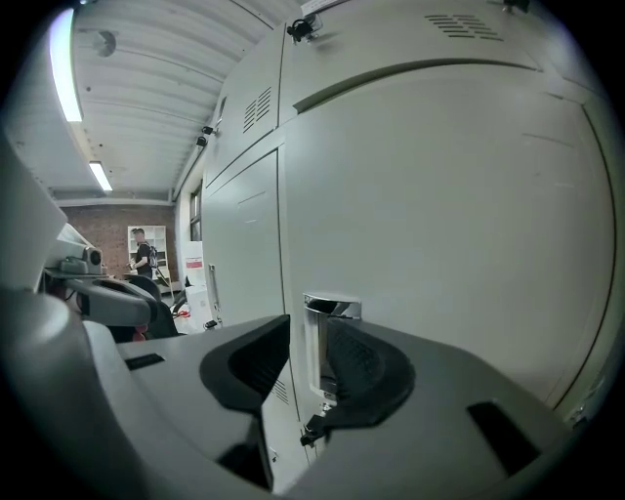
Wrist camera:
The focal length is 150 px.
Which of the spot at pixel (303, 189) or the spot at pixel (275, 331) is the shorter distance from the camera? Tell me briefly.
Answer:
Should be the spot at pixel (275, 331).
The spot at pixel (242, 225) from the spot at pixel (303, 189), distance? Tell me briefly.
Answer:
Roughly 111 mm.
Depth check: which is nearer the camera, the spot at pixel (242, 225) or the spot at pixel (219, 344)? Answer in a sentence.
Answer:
The spot at pixel (219, 344) is closer to the camera.
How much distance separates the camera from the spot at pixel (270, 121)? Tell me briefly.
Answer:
Estimated at 152 mm.
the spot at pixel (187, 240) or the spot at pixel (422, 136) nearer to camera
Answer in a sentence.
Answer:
The nearer one is the spot at pixel (422, 136).
